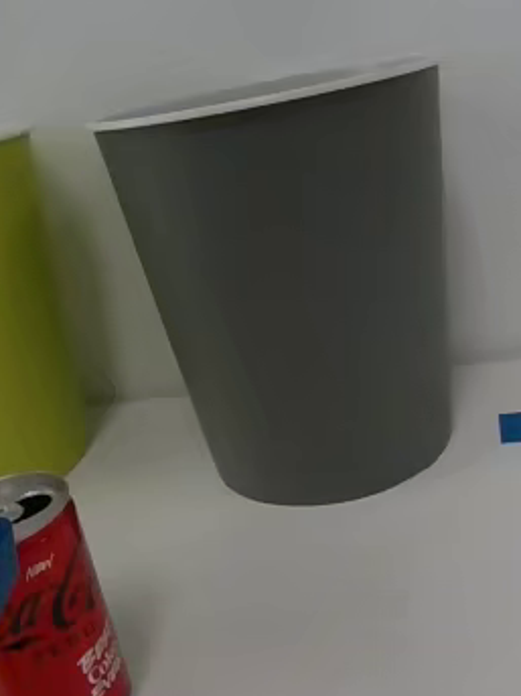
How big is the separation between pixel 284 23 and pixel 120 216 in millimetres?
188

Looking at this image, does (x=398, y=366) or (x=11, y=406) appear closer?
(x=398, y=366)

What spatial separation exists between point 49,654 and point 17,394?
9.30 inches

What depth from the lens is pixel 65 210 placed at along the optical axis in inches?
23.98

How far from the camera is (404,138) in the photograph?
393mm

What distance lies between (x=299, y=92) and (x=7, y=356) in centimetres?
25.9

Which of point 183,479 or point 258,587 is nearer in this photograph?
point 258,587

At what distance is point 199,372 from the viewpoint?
1.506ft

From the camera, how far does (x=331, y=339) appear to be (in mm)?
419

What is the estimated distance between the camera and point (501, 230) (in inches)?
21.99

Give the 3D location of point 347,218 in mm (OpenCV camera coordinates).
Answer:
(44, -65, 393)

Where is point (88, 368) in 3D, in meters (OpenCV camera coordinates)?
(-0.140, 0.016, 0.662)

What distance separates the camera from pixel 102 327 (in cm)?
64.5

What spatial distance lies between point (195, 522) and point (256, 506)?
0.120 ft

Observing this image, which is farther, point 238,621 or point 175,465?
point 175,465

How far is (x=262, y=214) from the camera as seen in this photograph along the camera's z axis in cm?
38.6

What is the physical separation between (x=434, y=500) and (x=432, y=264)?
13.2cm

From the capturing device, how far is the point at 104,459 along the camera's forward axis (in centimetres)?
57.4

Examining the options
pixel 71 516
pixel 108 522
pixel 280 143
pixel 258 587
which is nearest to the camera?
pixel 71 516

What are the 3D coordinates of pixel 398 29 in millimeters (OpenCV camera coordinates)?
(92, -213, 515)

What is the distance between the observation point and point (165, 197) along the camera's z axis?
39.9cm

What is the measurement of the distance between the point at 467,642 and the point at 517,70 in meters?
0.365

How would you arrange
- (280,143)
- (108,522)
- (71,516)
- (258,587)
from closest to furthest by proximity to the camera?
(71,516)
(280,143)
(258,587)
(108,522)
